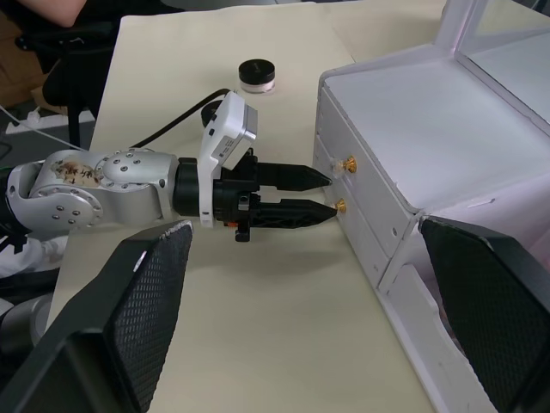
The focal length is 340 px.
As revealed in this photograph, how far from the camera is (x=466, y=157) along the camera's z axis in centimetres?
23.1

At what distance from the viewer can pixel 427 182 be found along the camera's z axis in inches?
8.58

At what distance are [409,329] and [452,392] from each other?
0.052 meters

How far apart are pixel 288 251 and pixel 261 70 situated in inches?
11.24

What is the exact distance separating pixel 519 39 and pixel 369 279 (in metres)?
0.279

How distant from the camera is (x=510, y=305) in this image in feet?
0.214

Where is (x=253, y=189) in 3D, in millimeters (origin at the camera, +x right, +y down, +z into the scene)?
(-15, -9, 273)

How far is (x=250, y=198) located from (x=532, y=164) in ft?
0.657

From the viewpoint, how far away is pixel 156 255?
0.075m

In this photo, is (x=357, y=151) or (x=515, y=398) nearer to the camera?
(x=515, y=398)

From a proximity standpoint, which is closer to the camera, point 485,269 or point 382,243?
point 485,269

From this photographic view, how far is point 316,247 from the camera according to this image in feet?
1.080

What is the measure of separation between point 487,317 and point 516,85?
0.934 feet

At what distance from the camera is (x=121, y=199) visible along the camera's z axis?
0.265 metres

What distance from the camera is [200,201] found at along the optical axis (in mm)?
270

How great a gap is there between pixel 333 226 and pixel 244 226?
0.104m

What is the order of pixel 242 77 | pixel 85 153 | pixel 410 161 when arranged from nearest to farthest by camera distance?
1. pixel 410 161
2. pixel 85 153
3. pixel 242 77

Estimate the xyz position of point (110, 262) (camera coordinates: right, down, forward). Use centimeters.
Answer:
(-3.3, 1.3, 6.9)

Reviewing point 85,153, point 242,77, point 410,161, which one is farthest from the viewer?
point 242,77

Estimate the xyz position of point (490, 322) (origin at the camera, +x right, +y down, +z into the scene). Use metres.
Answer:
(0.046, 0.026, 0.071)

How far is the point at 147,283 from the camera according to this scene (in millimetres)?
70

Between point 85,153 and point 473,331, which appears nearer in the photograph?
point 473,331

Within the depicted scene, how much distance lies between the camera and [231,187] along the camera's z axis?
270mm
